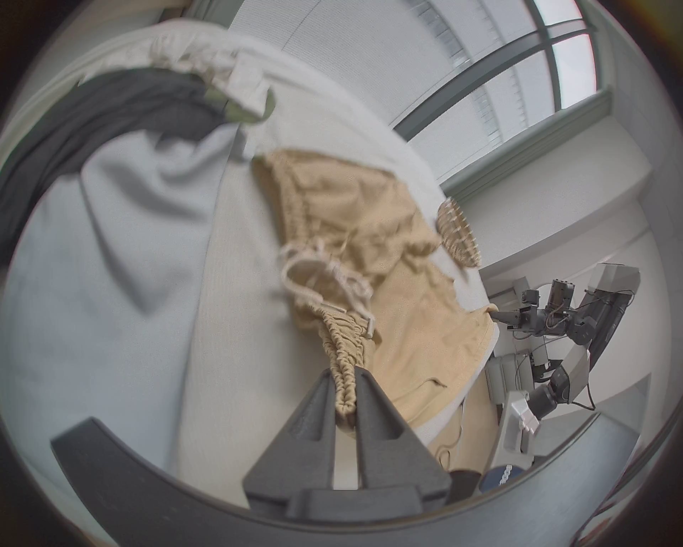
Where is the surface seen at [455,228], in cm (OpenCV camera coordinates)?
(35.9, -14.0, 50.8)

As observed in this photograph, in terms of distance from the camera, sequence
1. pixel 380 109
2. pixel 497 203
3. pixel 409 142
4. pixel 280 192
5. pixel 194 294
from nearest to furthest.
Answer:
pixel 194 294 < pixel 280 192 < pixel 380 109 < pixel 409 142 < pixel 497 203

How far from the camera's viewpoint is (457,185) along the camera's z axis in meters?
1.50

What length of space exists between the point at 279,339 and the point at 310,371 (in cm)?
4.0

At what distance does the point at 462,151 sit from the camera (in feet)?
4.08

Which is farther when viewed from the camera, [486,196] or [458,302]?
[486,196]

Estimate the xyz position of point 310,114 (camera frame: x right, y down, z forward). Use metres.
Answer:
(-0.069, -0.358, 0.329)

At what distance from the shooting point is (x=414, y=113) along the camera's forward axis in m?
1.05

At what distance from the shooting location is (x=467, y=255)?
0.52 meters

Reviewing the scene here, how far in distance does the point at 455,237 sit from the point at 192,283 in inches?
24.88

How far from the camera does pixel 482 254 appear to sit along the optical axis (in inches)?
63.12

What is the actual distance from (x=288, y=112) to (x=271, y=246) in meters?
0.31

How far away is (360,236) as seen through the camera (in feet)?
0.77

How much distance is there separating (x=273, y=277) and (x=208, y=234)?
0.227 feet

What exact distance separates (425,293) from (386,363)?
7.20 inches

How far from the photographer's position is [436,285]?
1.200 feet

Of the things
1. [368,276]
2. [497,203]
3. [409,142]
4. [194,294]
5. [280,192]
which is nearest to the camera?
[194,294]

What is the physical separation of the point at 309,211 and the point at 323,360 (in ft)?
0.51

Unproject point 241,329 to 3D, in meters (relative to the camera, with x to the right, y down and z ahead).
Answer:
(-0.078, 0.043, 0.130)

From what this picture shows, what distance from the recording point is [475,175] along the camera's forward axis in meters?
1.37

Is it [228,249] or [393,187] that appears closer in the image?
[228,249]

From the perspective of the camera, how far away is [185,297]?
10.5 centimetres

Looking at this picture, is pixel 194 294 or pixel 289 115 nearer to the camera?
pixel 194 294
